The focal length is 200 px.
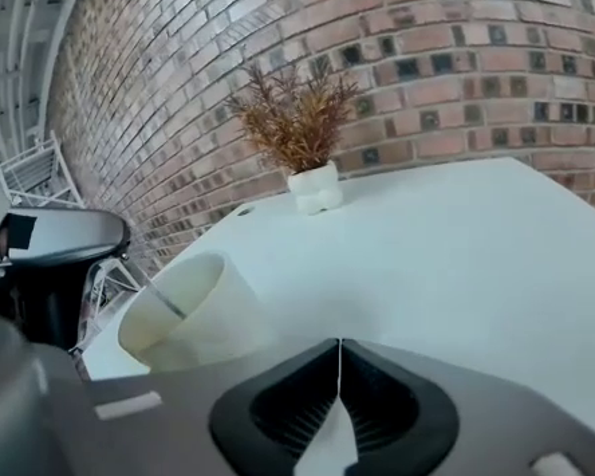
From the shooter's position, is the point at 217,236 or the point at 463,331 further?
the point at 217,236

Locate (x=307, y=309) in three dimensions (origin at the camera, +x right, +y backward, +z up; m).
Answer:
(0.008, -0.194, -0.070)

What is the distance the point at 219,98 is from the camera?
52.5cm

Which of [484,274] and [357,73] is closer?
[484,274]

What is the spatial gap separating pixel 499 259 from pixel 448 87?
0.401 metres

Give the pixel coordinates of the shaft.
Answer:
(173, 307)

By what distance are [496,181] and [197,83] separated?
798 millimetres

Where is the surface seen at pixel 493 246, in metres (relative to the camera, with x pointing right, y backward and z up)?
(0.202, -0.150, -0.008)

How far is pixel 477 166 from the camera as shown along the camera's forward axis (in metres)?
0.308

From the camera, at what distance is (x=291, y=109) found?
47.3cm

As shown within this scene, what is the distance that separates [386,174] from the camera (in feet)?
1.436

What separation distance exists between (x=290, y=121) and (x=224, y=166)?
0.437 m

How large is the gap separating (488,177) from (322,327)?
0.386 meters

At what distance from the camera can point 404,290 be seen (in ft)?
0.536

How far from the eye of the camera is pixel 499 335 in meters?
0.090

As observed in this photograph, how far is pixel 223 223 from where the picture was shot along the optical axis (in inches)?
22.96

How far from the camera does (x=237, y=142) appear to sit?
583mm

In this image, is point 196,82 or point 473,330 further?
point 196,82
